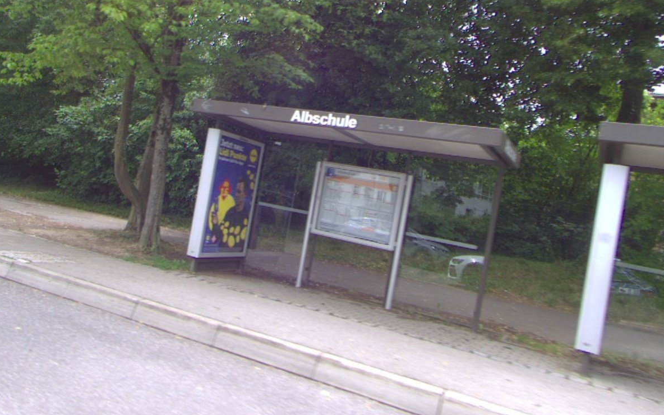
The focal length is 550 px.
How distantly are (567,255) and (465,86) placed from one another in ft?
18.8

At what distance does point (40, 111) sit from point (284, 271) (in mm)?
14222

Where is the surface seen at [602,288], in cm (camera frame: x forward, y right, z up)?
(597, 272, -78)

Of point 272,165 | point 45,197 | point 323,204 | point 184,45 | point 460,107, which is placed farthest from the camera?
point 45,197

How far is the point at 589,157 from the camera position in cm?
1777

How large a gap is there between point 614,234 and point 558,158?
38.9 ft

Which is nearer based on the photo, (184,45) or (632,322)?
(184,45)

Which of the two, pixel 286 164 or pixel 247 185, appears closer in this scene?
pixel 247 185

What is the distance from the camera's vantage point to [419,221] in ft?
48.7

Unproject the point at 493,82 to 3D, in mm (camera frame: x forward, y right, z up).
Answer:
(14289, 4022, 3039)

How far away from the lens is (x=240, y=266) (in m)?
9.28

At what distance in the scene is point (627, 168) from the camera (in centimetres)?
595

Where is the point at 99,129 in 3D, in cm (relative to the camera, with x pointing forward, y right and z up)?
(1611, -705, 226)

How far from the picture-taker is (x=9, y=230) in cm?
932

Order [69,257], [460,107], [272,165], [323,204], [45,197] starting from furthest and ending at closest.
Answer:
[45,197]
[272,165]
[460,107]
[323,204]
[69,257]

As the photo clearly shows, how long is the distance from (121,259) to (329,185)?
3.42 m

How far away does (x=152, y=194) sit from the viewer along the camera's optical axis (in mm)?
9176

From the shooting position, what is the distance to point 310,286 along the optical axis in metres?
9.14

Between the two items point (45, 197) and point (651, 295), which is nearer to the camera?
point (651, 295)

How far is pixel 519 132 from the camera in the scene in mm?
14900

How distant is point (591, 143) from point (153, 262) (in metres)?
14.4

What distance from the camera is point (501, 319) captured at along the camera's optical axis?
8.79 metres

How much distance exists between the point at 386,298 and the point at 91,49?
5926mm
